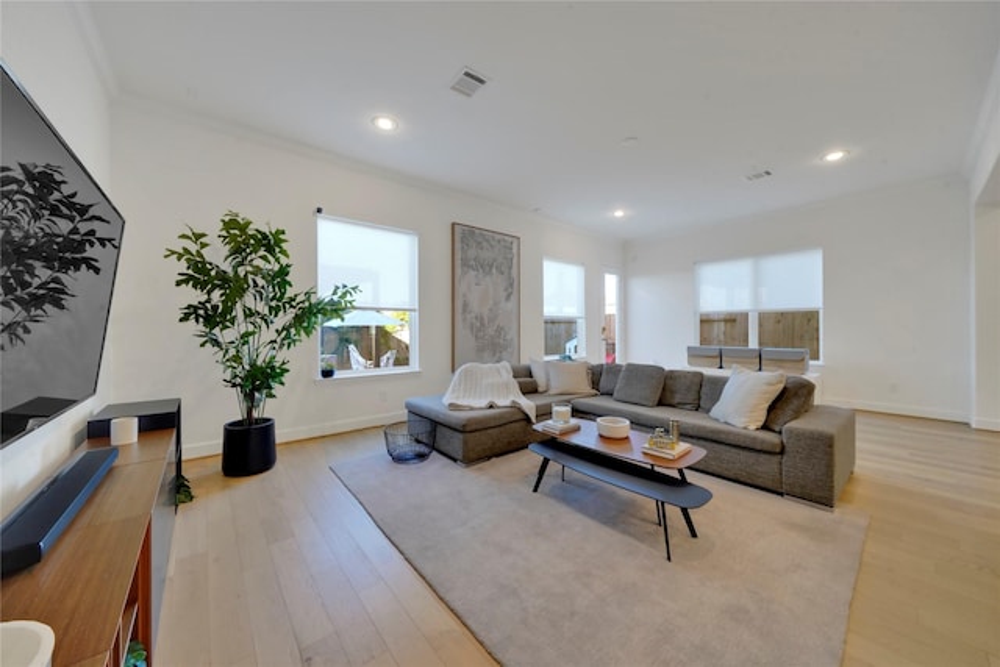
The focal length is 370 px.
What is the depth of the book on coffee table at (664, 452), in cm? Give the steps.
Endpoints: (641, 450), (692, 447)
Actual span ~ 29.3 cm
Span in pixels = sqrt((692 - 641)**2 + (450 - 447)**2) = 51 px
Distance from the camera = focal length * actual span / span in pixels = 370 * 29.3 / 51 = 212.6 cm
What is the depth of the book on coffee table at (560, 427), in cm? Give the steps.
Endpoints: (534, 427), (579, 427)
Actual span ~ 32.5 cm
Span in pixels = 579 - 534 = 45 px
Distance from the camera = focal length * actual span / span in pixels = 370 * 32.5 / 45 = 267.2 cm
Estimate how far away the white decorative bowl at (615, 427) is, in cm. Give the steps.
Endpoints: (596, 427), (630, 427)
Actual span ~ 22.6 cm
Span in pixels = 630 - 596 = 34 px
Distance from the camera = focal length * actual span / span in pixels = 370 * 22.6 / 34 = 245.9 cm
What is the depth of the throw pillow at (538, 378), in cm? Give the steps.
Endpoints: (535, 359), (543, 393)
Actual span ~ 39.3 cm
Span in pixels = sqrt((543 - 535)**2 + (393 - 359)**2) = 35 px
Distance from the camera = focal length * actual span / span in pixels = 370 * 39.3 / 35 = 415.5 cm
